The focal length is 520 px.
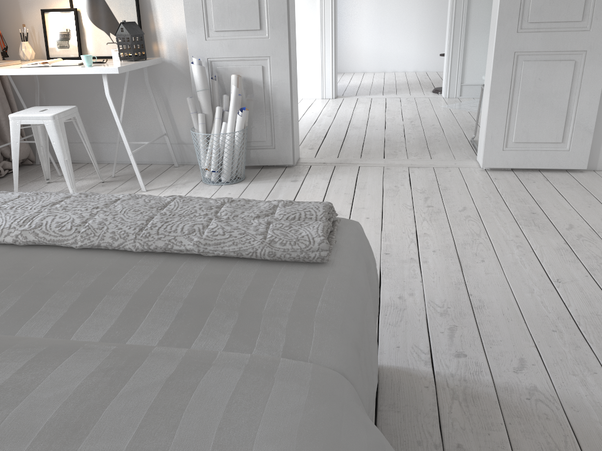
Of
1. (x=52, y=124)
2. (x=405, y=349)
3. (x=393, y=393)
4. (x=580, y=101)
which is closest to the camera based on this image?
(x=393, y=393)

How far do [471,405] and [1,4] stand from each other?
13.1ft

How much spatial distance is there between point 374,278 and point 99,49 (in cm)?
314

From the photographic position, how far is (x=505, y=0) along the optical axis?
3.13 m

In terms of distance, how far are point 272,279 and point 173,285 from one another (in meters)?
0.20

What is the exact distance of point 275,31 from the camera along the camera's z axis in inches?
134

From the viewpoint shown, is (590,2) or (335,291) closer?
(335,291)

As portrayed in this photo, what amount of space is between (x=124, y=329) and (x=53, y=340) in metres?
0.12

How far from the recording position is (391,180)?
11.2 ft

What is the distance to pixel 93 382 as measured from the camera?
72cm

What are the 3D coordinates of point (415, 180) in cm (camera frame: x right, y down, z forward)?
(75, -28, 341)

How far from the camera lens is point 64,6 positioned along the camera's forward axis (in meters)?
3.62

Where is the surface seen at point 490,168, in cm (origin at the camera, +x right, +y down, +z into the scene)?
(130, -38, 358)

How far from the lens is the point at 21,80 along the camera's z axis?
388cm

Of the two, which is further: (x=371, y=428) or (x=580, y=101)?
(x=580, y=101)

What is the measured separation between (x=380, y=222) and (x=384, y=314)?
2.95 feet

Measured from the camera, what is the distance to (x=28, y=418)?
65 cm

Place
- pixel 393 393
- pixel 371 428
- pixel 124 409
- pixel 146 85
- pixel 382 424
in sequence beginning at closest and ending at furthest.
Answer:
pixel 124 409 < pixel 371 428 < pixel 382 424 < pixel 393 393 < pixel 146 85

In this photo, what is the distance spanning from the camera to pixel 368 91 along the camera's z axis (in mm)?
7046

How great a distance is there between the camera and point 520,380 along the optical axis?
62.0 inches

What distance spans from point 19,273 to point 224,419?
2.16 feet

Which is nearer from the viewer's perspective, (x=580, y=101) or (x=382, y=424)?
(x=382, y=424)

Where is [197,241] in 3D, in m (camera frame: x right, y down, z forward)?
(-0.23, 0.04, 1.16)
